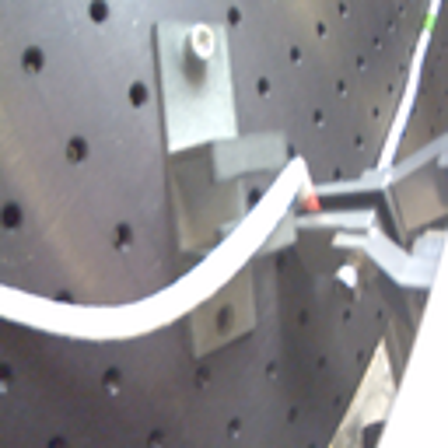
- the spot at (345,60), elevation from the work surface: 0 mm
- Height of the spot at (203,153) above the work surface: 24 mm
